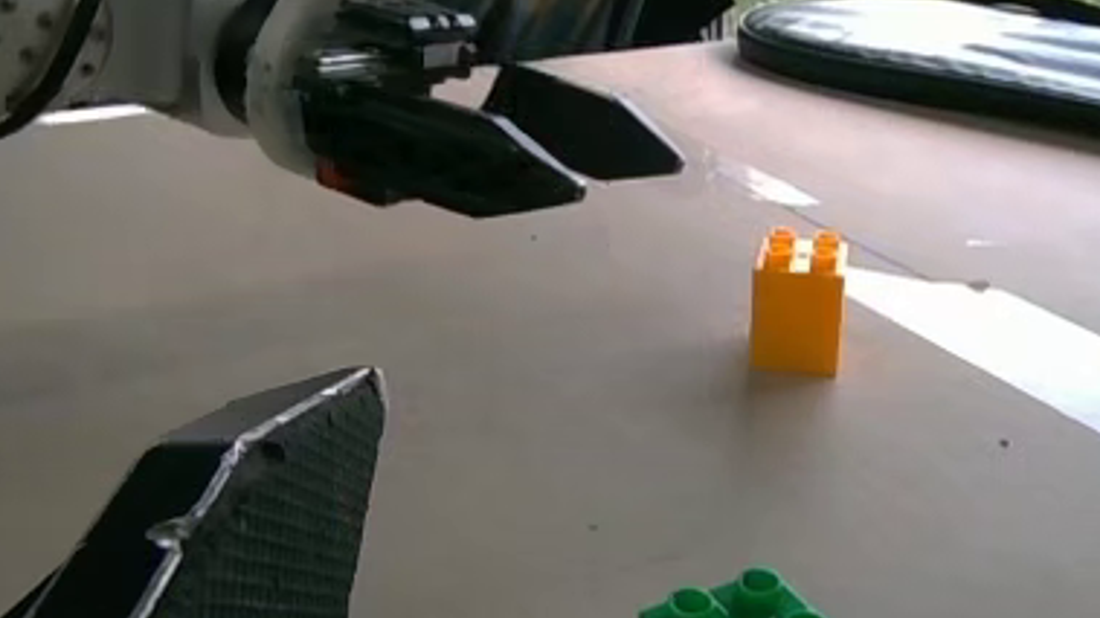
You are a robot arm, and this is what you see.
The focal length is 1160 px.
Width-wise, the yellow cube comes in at 3.0 centimetres.
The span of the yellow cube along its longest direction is 4.7 centimetres.
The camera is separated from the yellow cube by 38.8 centimetres.
